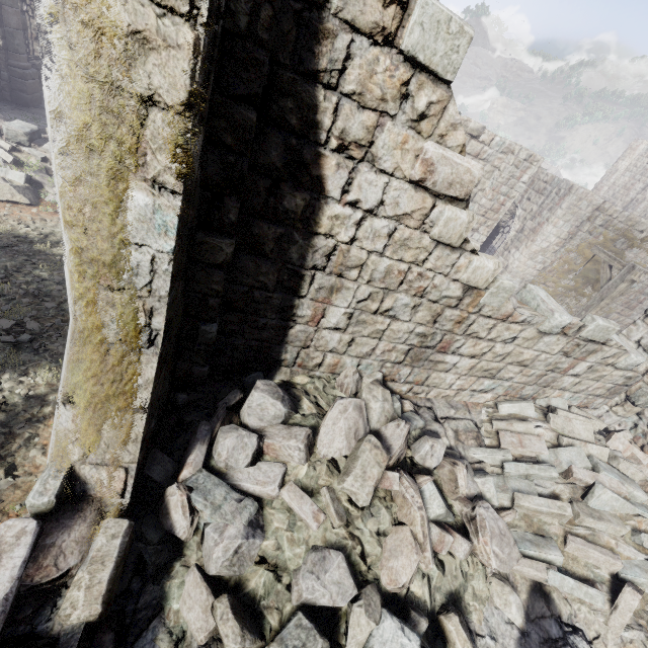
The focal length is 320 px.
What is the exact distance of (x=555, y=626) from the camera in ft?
12.3

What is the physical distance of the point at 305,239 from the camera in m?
3.52

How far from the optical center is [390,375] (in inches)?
211

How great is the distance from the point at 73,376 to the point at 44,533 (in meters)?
1.12

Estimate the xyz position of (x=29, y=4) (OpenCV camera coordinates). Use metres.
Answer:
(-12.24, -13.29, 13.48)

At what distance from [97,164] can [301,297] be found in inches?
99.3

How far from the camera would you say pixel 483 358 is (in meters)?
5.47

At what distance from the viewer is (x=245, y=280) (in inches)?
147

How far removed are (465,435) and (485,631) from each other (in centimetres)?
263

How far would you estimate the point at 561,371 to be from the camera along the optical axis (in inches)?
237

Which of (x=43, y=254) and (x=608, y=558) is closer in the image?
(x=608, y=558)

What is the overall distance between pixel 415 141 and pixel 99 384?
3381mm

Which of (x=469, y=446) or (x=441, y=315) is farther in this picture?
(x=469, y=446)

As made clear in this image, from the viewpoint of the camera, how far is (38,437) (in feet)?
15.5

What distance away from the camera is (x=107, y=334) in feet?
8.04

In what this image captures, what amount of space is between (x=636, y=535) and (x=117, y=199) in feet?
23.3

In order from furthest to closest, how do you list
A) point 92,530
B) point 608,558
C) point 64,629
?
point 608,558, point 92,530, point 64,629

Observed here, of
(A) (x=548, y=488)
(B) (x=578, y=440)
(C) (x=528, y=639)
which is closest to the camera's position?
(C) (x=528, y=639)

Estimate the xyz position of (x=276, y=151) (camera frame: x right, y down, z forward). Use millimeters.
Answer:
(-425, -1560, 2928)

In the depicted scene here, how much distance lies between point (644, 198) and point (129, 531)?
42473mm

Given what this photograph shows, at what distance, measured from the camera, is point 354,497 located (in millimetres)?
3285

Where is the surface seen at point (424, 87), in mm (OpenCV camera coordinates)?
(868, -2038, 2793)

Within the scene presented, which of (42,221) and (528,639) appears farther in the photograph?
(42,221)
